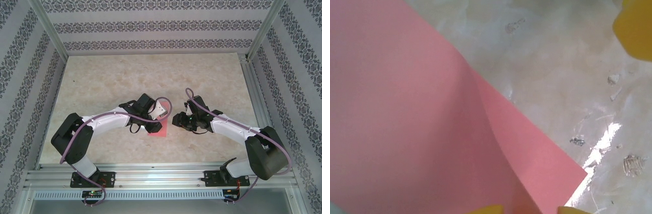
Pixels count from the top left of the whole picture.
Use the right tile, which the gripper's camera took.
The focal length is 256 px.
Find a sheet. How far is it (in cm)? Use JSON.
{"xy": [403, 129], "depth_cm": 13.4}
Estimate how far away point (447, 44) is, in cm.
14.2
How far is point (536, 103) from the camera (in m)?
0.152
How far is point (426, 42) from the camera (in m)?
0.139
